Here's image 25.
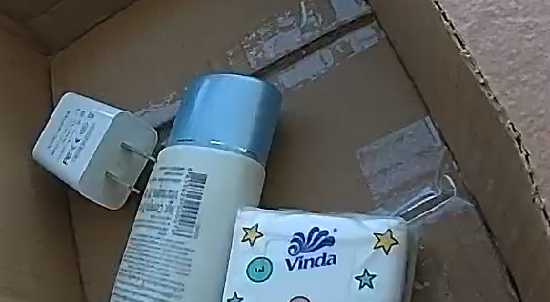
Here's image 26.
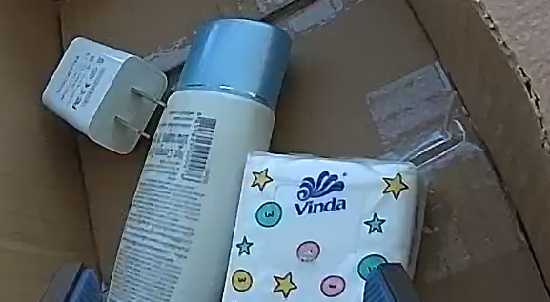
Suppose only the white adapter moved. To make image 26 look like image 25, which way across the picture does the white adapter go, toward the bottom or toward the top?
toward the bottom
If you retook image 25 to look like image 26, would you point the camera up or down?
down
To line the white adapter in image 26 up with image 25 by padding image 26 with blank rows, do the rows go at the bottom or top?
top
